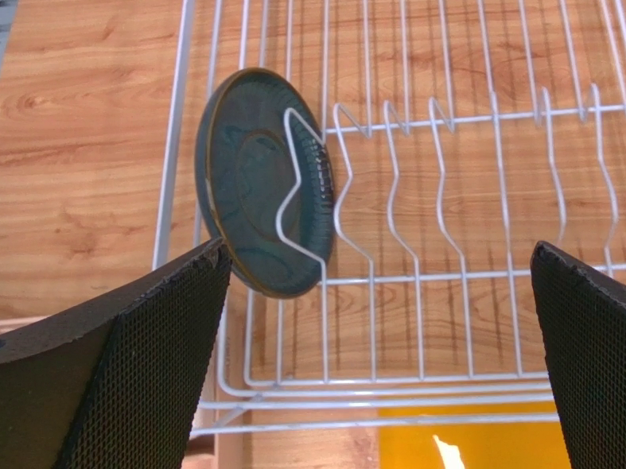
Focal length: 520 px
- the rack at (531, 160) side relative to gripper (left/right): right
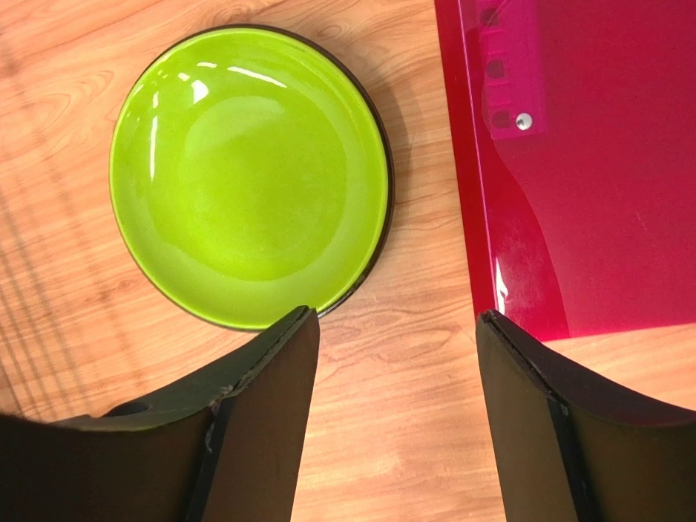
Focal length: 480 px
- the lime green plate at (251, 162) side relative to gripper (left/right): left
